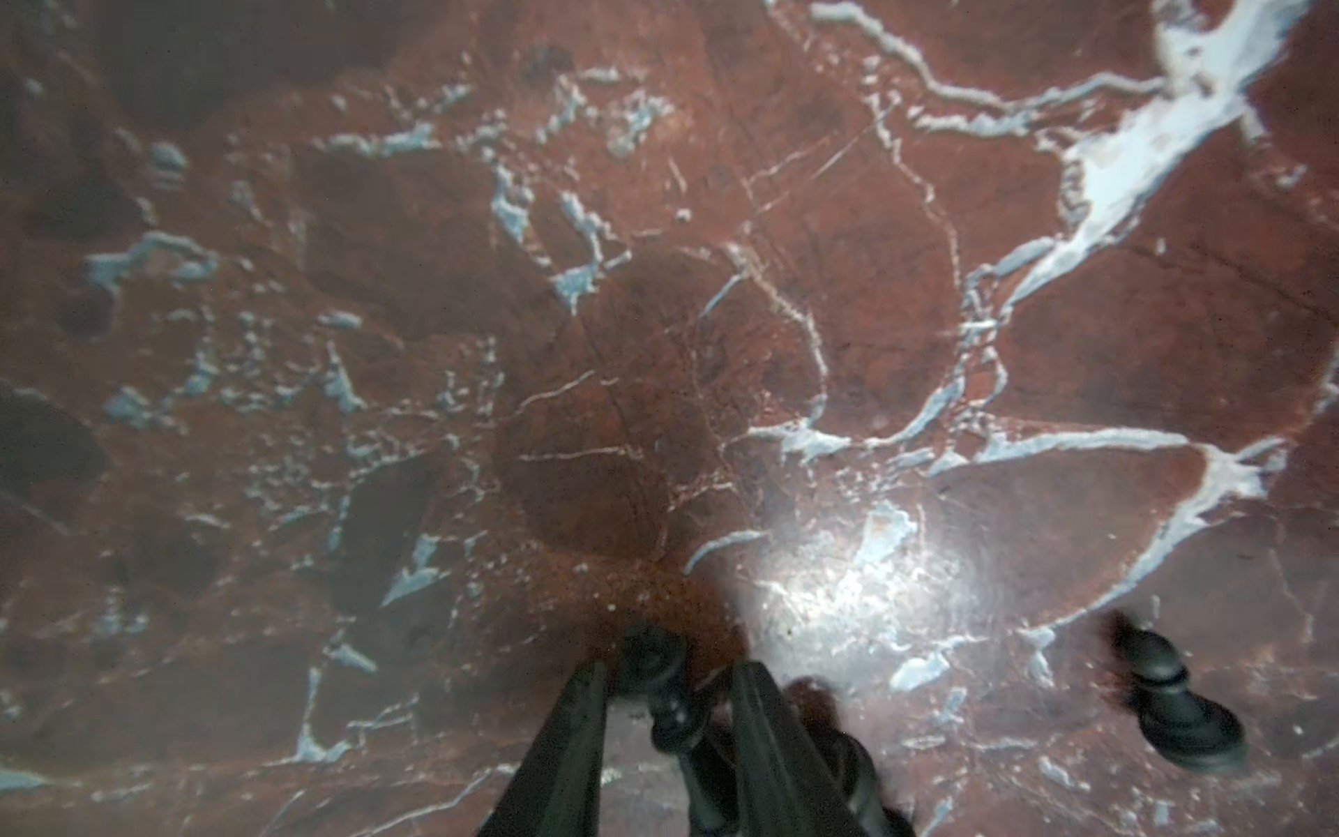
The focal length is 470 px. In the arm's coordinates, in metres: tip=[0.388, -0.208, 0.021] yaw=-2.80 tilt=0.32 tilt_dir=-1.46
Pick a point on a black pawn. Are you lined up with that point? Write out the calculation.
Black pawn: at (1192, 730)
Where the gripper would land: (668, 680)
Offset right in the image ≈ 0.107 m
Offset up in the image ≈ -0.010 m
Image right, in the arm's axes = (cos(yaw), sin(yaw)) = (cos(-2.80), sin(-2.80)) = (-0.942, -0.335)
Image up, in the arm's axes = (-sin(yaw), cos(yaw)) = (0.335, -0.942)
Move = offset right × image right + offset up × image up = 0.107 × (-0.942, -0.335) + (-0.010) × (0.335, -0.942) = (-0.104, -0.026) m
Target = tip + move = (0.388, -0.208) + (-0.104, -0.026) = (0.284, -0.234) m
Distance to move = √((-0.104)² + (-0.026)²) = 0.107 m
Lined up (within 0.02 m)? 0.107 ≥ 0.02, so no
